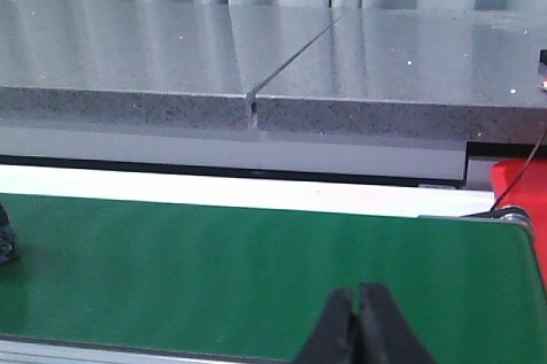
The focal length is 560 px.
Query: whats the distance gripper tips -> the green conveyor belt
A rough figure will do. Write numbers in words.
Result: Twenty-four centimetres.
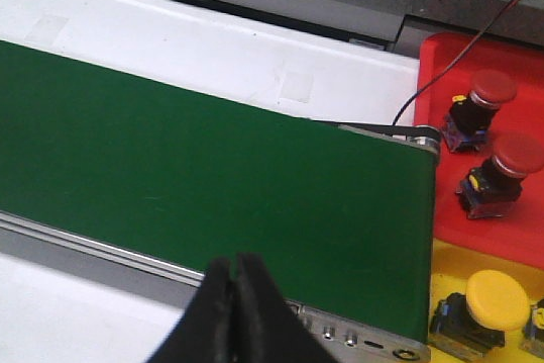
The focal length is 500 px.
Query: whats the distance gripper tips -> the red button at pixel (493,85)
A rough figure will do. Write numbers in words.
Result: Thirty-eight centimetres.
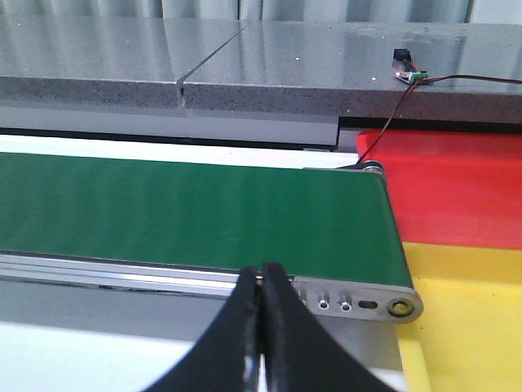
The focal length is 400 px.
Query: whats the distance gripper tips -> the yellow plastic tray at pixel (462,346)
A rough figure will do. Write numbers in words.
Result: Twenty-four centimetres.
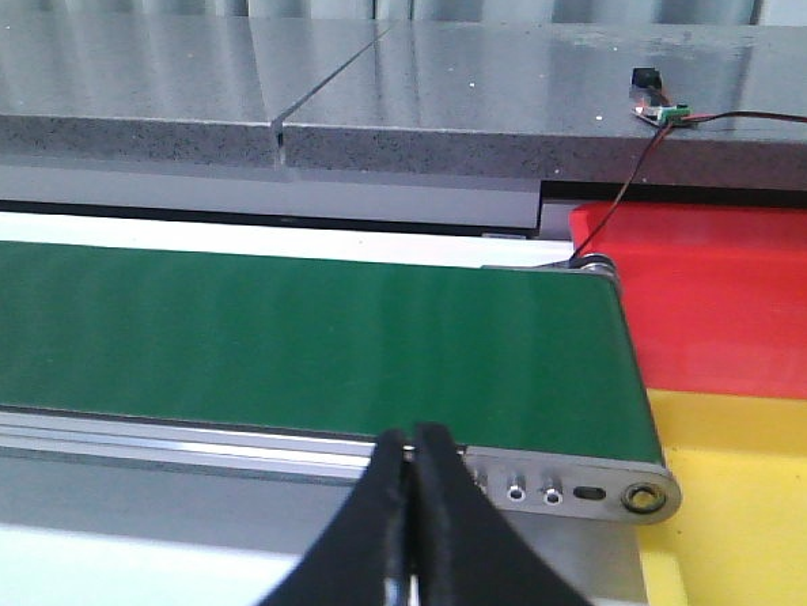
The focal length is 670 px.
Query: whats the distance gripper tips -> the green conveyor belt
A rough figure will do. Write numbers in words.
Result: Twenty centimetres.
